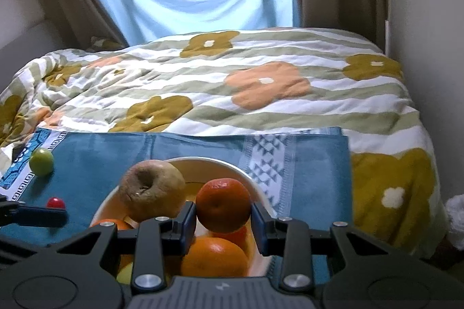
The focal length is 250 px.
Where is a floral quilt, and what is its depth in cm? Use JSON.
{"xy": [277, 79], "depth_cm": 81.6}
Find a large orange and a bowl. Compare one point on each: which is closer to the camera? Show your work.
Large orange: pixel (222, 201), depth ≈ 13.7 cm
Bowl: pixel (198, 171), depth ≈ 30.5 cm
Compare the depths: 13.7 < 30.5
Closer: large orange
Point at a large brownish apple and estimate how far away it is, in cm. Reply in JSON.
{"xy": [153, 188], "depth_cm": 24.6}
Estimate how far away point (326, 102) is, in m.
0.690
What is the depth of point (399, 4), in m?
0.795
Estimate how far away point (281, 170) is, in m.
0.311
